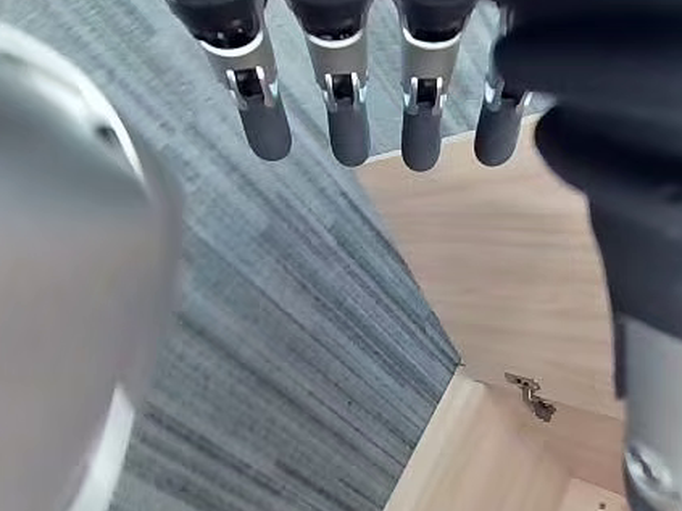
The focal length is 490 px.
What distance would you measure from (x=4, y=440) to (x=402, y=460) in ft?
2.336

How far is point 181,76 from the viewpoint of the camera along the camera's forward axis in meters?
0.613

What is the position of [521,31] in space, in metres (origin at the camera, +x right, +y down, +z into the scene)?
(0.019, -0.024, 0.050)

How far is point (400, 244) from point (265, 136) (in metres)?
0.567

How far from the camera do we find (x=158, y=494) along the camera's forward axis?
60.2cm

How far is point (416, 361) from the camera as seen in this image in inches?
32.19

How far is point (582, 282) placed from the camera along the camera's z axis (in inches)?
19.70

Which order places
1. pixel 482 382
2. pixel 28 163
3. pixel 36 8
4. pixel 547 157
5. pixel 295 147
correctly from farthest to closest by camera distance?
1. pixel 482 382
2. pixel 295 147
3. pixel 36 8
4. pixel 28 163
5. pixel 547 157

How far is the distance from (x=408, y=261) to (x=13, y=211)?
590mm

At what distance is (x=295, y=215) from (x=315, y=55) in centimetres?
55.2

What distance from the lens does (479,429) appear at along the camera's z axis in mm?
802

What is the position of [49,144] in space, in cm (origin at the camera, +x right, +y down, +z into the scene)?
(-10.4, -4.0, 19.1)

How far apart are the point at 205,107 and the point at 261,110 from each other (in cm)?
51.6

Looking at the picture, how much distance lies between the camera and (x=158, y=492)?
1.976 ft

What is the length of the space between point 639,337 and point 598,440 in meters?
0.762

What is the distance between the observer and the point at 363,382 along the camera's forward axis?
0.759 metres

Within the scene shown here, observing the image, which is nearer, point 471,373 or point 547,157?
point 547,157

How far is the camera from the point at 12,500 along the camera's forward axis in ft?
0.599

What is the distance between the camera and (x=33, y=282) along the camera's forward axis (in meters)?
0.182

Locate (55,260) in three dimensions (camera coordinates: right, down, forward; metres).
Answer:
(-0.100, 0.002, 0.188)

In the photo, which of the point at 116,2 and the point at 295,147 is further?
the point at 295,147

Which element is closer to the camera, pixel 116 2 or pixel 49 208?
pixel 49 208

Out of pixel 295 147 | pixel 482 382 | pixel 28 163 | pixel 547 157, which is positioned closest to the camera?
pixel 547 157
